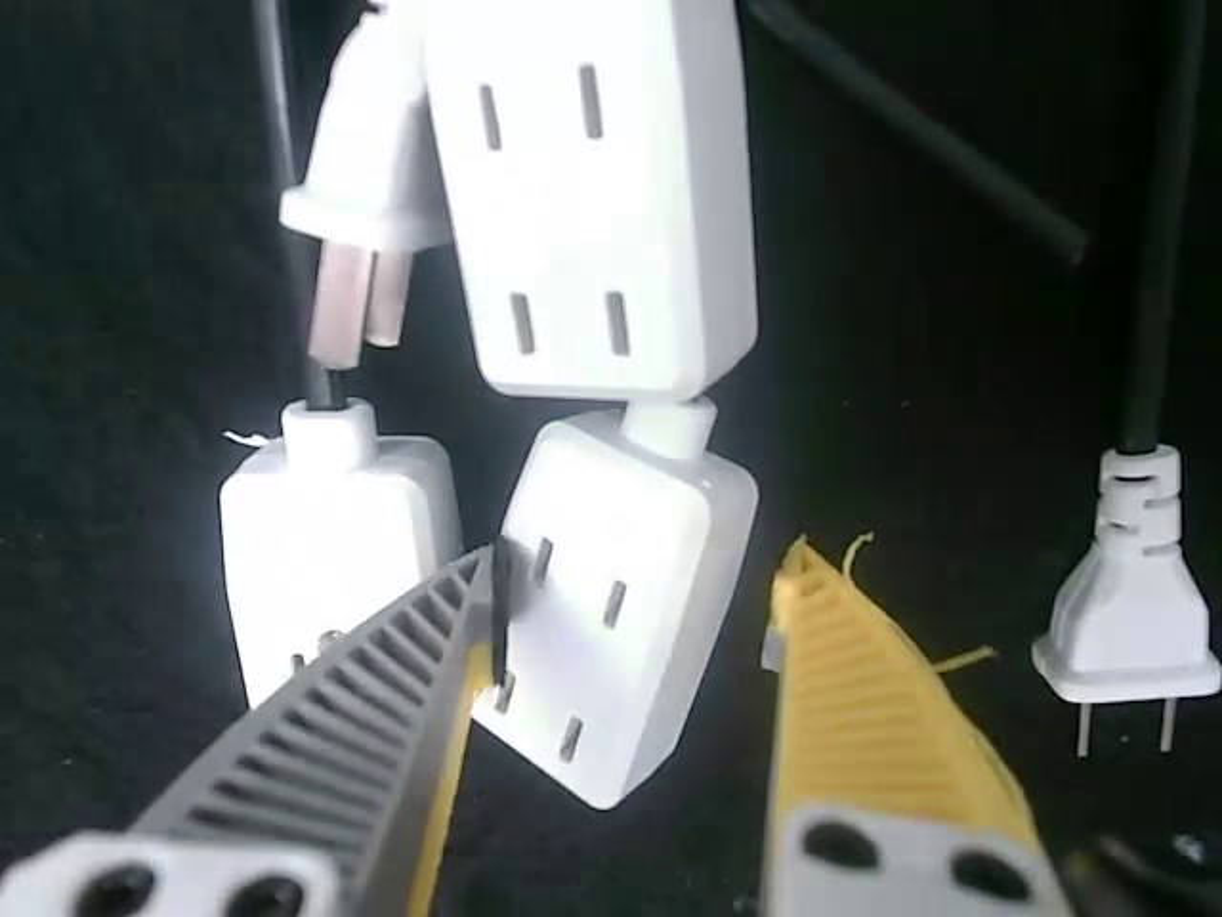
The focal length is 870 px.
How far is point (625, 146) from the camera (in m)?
0.083
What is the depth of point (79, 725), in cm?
15.0
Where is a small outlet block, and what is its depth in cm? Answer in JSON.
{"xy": [631, 652], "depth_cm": 10.9}
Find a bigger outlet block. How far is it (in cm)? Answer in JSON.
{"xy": [590, 193], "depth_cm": 8.6}
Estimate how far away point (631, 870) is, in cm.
15.3
